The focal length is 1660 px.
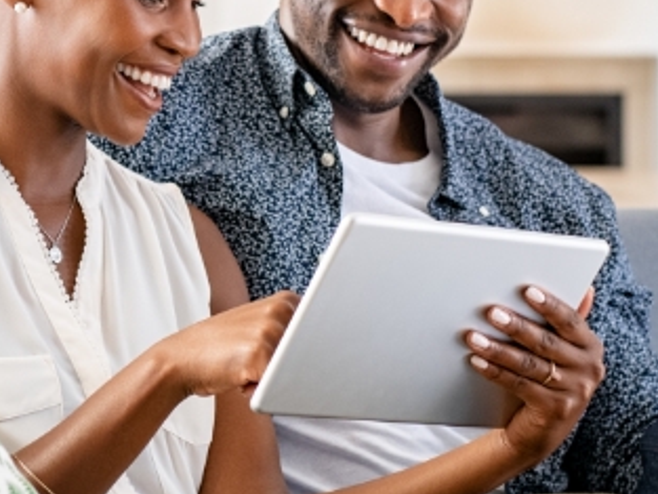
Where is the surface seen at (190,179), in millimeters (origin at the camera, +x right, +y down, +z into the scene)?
(-144, -70, 1714)

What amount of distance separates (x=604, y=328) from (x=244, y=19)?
4338mm

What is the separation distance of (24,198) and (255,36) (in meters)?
0.58

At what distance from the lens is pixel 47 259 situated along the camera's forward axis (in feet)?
4.51

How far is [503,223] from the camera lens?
191 centimetres

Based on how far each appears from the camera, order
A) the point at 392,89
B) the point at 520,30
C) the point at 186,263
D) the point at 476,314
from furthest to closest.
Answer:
1. the point at 520,30
2. the point at 392,89
3. the point at 186,263
4. the point at 476,314

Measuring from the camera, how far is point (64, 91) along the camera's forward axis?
136 cm

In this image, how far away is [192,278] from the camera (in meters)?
1.48

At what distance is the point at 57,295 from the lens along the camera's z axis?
1369 millimetres

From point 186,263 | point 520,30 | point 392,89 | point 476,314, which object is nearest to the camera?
point 476,314

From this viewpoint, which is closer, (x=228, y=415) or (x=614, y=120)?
(x=228, y=415)

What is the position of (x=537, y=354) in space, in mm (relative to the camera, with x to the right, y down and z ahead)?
(160, 82, 1307)

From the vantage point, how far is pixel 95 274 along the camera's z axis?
141 centimetres

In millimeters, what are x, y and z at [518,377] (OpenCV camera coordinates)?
(145, 100, 1305)

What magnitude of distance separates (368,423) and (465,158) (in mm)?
382

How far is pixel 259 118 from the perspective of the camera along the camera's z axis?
1.81m

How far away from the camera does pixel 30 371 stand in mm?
1309

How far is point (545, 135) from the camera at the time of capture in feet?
21.2

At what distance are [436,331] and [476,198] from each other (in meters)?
0.66

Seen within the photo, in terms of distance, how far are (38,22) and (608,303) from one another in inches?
32.9

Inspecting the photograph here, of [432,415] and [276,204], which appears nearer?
[432,415]

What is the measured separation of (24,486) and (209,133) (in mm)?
811
